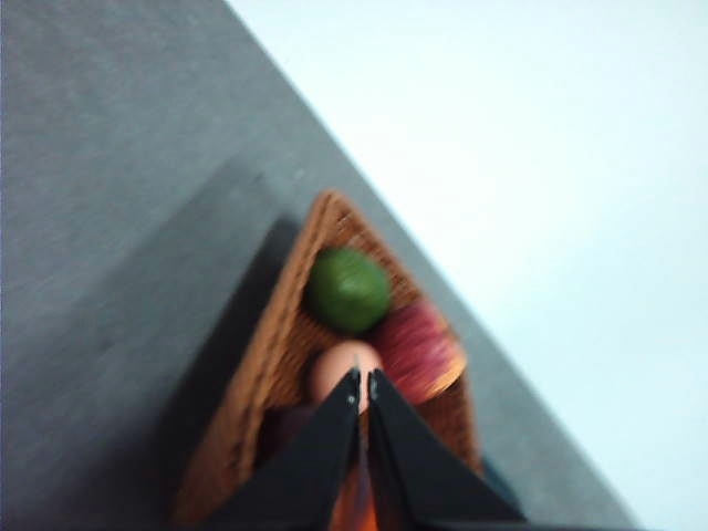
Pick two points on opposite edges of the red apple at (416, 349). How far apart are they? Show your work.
Real size ≈ 7.0 cm
Edges: (391, 311), (443, 389)
Size in pixels = √((443 - 391)² + (389 - 311)²) = 94 px
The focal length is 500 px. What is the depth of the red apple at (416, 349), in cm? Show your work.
Distance = focal length × real size / size in pixels = 500 × 7.0 / 94 = 37.2 cm
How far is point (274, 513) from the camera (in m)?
0.071
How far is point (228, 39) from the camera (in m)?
0.573
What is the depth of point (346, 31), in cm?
66.0
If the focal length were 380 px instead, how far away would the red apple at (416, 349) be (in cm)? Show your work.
Distance = focal length × real size / size in pixels = 380 × 7.0 / 94 = 28.3 cm
